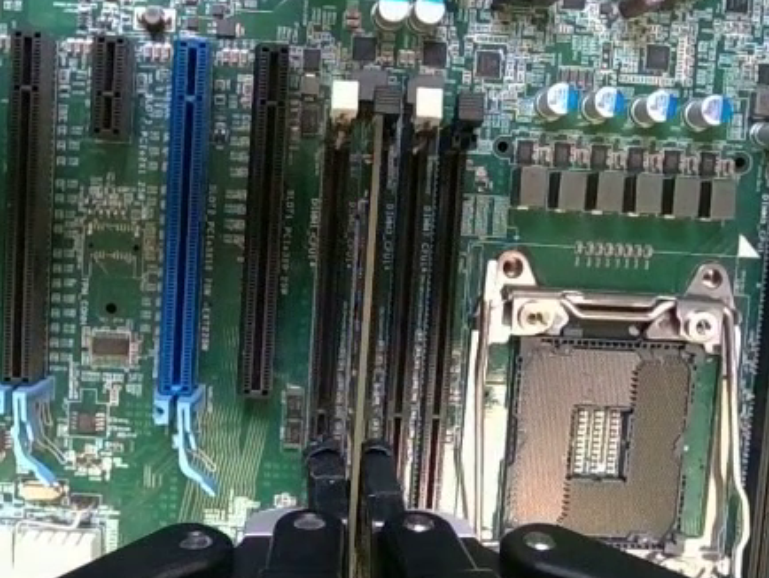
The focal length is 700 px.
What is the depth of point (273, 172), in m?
0.180
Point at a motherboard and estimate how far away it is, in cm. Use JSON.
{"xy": [117, 247], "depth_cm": 18.6}
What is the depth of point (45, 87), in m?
0.175
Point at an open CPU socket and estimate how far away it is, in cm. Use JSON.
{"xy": [603, 442], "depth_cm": 19.2}
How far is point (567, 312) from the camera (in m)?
0.188
